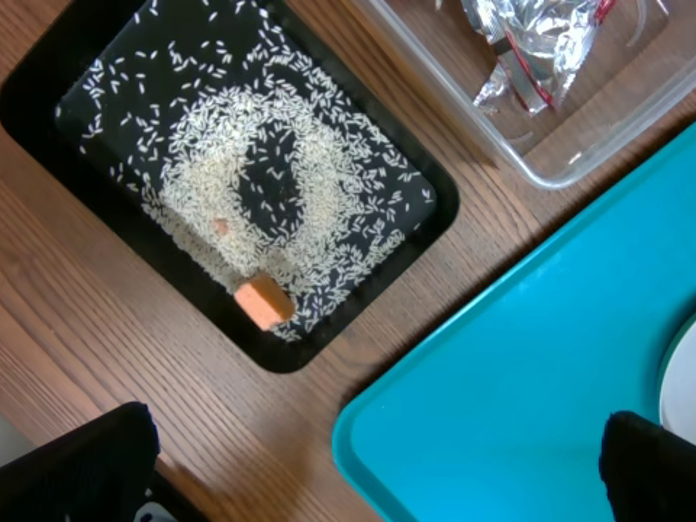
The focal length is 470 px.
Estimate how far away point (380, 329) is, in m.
0.37
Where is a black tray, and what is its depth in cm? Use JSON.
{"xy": [90, 22], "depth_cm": 30.7}
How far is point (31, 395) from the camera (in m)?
0.37
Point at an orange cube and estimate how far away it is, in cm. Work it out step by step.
Location: (264, 302)
Opposite edges: (248, 283), (283, 322)
Size in pixels = sqrt((283 - 248)^2 + (322 - 283)^2) = 52 px
True size ≈ 3.6 cm
Distance from the camera = focal length * true size / size in pixels = 470 * 3.6 / 52 = 32.5 cm
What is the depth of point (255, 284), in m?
0.33
